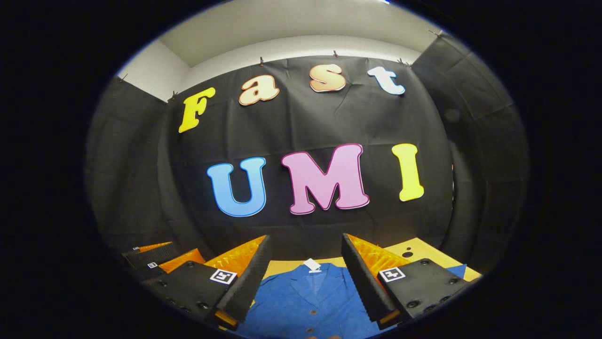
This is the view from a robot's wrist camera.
Which object lies further away from the lens, point (418, 153) or point (189, 110)? -> point (189, 110)
Can you estimate how far point (332, 75) is from point (348, 93)? (in m) -> 0.181 m
Work out how far point (216, 188) is from point (357, 138). (in m) -> 0.746 m
